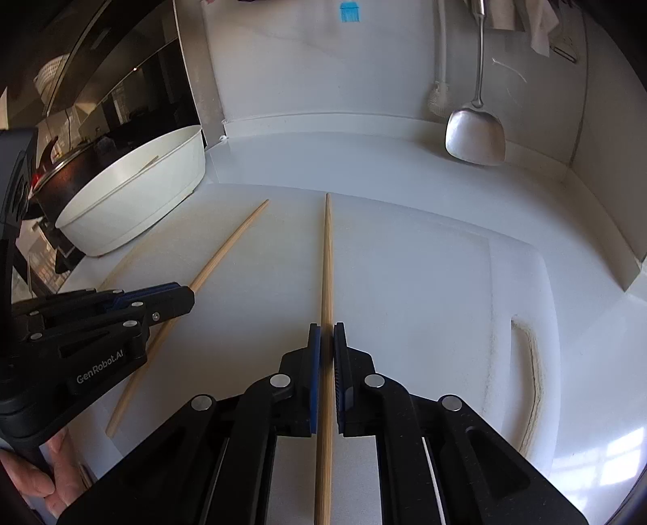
Q: Out of the point at (312, 486) and the point at (225, 202), which one is the farther away?
A: point at (225, 202)
Q: How far are the point at (312, 486) and the point at (184, 152) from each other in metres? Leave out the unit.
A: 0.348
Q: In this picture, how far from the camera is the point at (295, 460) in metres? Leave out the unit.
A: 0.089
Q: need distance the point at (269, 310) to the point at (225, 202)
Answer in metres. Leave out the unit.
A: 0.163
